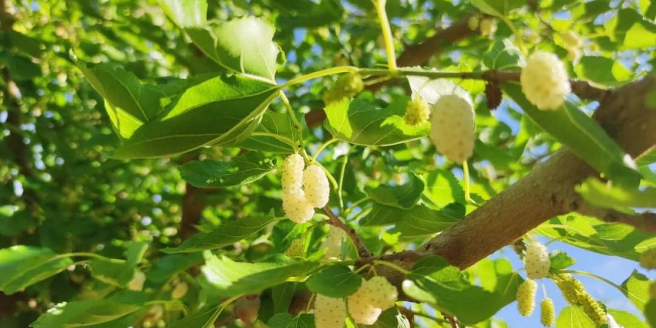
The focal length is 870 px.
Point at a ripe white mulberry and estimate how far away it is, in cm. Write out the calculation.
Position in the image: (453, 127)
Edges: (449, 94), (457, 163)
Size in pixels = √((457 − 449)² + (163 − 94)²) = 69 px
Actual size ≈ 2.4 cm
Distance from the camera = focal length × actual size / size in pixels = 870 × 2.4 / 69 = 30.3 cm
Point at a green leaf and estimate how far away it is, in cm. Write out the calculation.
Position in the image: (203, 118)
Edges: (114, 155), (274, 86)
Size in pixels = √((274 − 114)² + (155 − 86)²) = 174 px
Actual size ≈ 6.4 cm
Distance from the camera = focal length × actual size / size in pixels = 870 × 6.4 / 174 = 32.0 cm
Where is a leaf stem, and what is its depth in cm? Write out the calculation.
Position in the image: (292, 118)
Edges: (281, 90), (302, 147)
Size in pixels = √((302 − 281)² + (147 − 90)²) = 61 px
Actual size ≈ 2.5 cm
Distance from the camera = focal length × actual size / size in pixels = 870 × 2.5 / 61 = 35.7 cm
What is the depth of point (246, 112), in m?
0.32
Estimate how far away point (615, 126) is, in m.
0.30
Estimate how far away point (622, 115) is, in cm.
30.2
